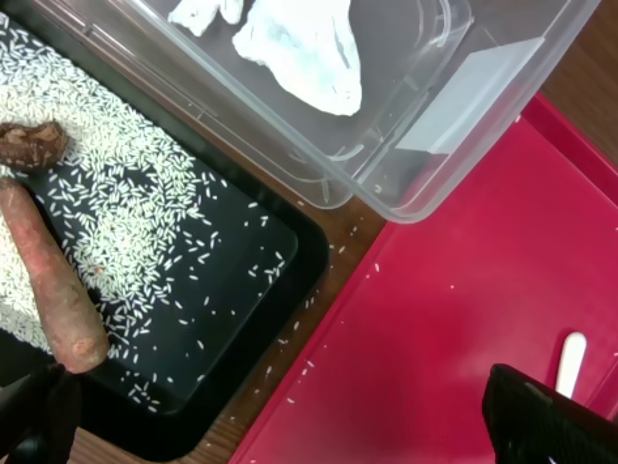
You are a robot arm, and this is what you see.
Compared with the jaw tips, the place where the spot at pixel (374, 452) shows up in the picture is lower.
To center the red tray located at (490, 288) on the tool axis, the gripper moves 17.2 centimetres to the right and 12.0 centimetres down.
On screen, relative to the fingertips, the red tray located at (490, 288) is higher.
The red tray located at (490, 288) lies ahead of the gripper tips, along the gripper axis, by 22.5 centimetres.
